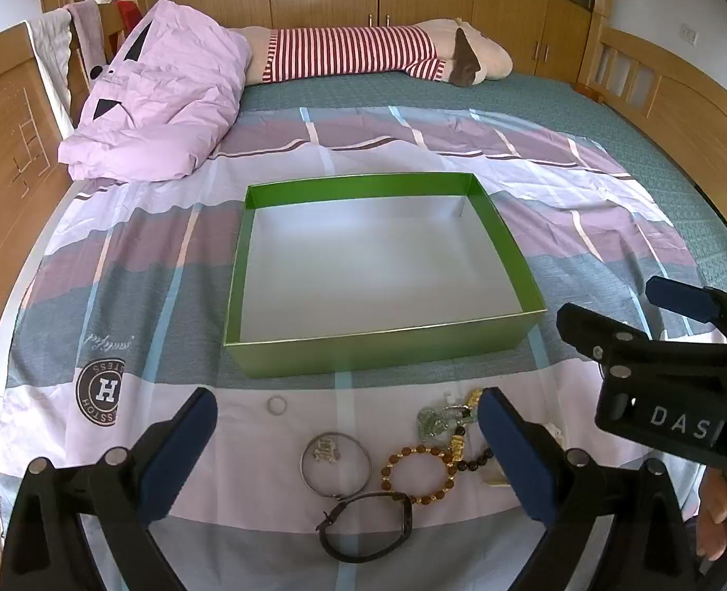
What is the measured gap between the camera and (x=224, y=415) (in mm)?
268

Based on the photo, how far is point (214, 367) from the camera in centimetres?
29.3

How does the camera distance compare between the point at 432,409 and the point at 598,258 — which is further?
the point at 598,258

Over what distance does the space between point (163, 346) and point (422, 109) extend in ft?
2.261

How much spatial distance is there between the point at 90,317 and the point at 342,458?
34.1 cm

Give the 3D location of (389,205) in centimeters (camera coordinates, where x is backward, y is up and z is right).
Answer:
(-40.1, 11.5, 3.4)

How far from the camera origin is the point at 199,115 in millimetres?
502

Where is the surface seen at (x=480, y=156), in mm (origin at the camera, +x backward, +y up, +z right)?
(-541, 262, 224)

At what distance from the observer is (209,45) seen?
0.528 metres

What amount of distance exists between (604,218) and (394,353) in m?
0.480

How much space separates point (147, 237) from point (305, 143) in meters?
0.320

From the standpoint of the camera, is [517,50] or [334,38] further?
[517,50]

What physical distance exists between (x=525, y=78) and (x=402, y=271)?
50.67 inches

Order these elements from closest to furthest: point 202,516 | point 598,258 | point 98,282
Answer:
point 202,516 → point 98,282 → point 598,258

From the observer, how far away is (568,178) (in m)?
0.528

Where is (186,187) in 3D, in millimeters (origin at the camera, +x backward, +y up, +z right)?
(-473, 188, -303)

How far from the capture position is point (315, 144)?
0.532 m

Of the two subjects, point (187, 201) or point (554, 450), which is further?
point (187, 201)

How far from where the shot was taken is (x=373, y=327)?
32.9cm

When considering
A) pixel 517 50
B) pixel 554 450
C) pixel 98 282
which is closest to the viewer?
pixel 554 450

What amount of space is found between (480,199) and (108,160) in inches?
23.63

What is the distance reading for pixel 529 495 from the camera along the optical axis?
68 millimetres

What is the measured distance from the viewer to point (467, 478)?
0.241 meters
